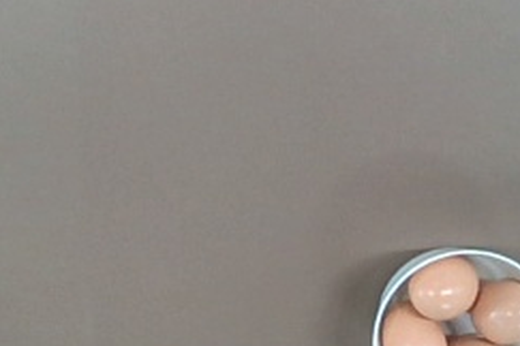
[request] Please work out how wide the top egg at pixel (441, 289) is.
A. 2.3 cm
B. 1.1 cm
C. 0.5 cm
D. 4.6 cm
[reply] D.
